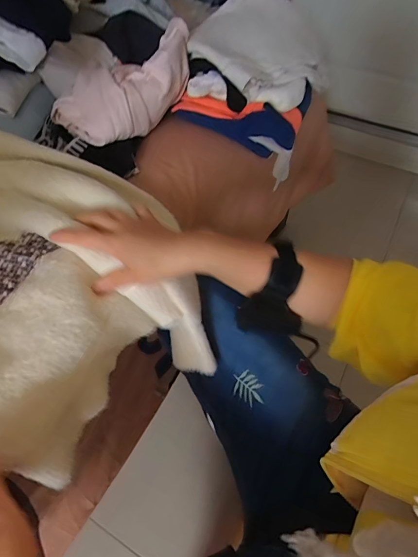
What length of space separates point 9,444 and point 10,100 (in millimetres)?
473

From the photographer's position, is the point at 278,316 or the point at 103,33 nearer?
the point at 278,316

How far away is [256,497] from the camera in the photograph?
428 millimetres

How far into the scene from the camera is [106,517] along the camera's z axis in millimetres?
673

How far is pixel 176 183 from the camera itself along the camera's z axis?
549 millimetres

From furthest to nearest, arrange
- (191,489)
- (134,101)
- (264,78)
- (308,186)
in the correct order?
1. (308,186)
2. (191,489)
3. (264,78)
4. (134,101)

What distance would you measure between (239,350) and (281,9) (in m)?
0.622

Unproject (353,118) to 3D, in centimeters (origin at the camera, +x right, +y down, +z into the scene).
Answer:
(58.5, -64.5, 147.0)

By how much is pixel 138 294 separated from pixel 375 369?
269 mm

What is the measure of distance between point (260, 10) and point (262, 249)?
52.3cm

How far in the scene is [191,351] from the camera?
45.3cm

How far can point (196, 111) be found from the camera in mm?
617

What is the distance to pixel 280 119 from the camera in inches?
24.77

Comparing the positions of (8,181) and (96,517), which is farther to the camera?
(96,517)

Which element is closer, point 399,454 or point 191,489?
point 399,454

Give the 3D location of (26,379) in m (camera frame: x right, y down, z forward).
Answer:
(-0.172, 0.096, 0.343)

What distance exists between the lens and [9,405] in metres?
0.331

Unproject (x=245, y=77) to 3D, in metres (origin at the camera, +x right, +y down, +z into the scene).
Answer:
(0.058, -0.321, 0.581)

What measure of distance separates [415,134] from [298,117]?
0.968 meters

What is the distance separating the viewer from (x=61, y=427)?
373mm

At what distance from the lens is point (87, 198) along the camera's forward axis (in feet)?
1.488

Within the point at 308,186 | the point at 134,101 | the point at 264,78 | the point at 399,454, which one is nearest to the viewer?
the point at 399,454

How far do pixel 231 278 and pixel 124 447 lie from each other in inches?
13.76
